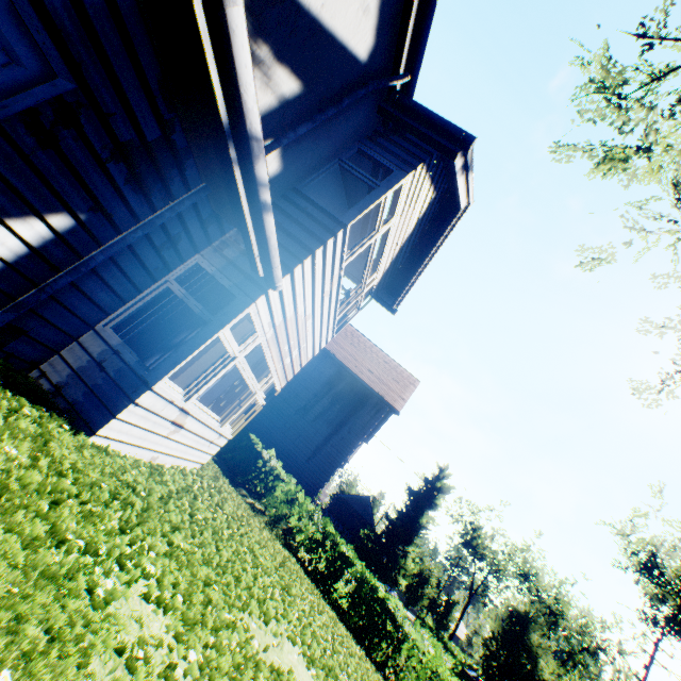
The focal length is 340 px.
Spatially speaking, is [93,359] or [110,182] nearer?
[110,182]

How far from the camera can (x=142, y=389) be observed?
402 cm

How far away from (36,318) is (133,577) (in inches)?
110

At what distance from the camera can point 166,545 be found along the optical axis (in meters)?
3.65

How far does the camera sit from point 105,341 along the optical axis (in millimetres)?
4230

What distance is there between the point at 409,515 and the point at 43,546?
3848 cm

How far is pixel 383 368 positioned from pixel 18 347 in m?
18.5

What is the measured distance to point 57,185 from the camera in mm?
2984

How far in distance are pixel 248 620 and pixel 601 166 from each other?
1538 cm

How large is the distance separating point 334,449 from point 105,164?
49.1 feet

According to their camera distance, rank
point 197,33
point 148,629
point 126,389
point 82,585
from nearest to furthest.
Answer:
1. point 197,33
2. point 82,585
3. point 148,629
4. point 126,389

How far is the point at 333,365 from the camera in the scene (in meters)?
18.1

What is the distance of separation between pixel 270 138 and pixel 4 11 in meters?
2.68

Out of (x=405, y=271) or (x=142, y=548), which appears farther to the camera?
(x=405, y=271)

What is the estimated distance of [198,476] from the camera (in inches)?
277

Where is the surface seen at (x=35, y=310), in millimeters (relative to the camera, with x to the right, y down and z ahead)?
(-3183, -317, 3555)

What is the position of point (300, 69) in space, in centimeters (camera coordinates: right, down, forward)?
(-49, -330, 414)

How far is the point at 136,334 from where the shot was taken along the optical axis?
4.58 metres

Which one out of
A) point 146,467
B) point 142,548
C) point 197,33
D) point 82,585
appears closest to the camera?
point 197,33

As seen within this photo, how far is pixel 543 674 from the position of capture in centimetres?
1720

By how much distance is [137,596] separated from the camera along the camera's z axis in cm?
286

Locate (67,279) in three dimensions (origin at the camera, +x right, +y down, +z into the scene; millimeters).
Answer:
(-2777, -623, 3465)

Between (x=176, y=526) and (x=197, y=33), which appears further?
(x=176, y=526)
